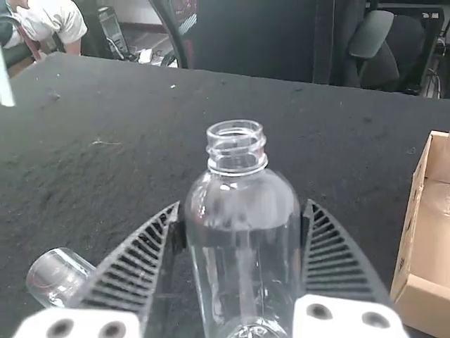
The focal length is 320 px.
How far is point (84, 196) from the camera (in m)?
0.378
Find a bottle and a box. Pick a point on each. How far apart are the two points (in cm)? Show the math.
Bottle: pixel (242, 209), depth ≈ 11.7 cm
Box: pixel (422, 265), depth ≈ 26.4 cm
Difference across the image ≈ 17.2 cm
Depth difference = 26.4 - 11.7 = 14.7 cm
Distance = sqrt(difference across the image^2 + depth difference^2) = sqrt(17.2^2 + 14.7^2) = 22.6 cm
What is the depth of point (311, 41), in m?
0.657
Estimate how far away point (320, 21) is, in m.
0.625
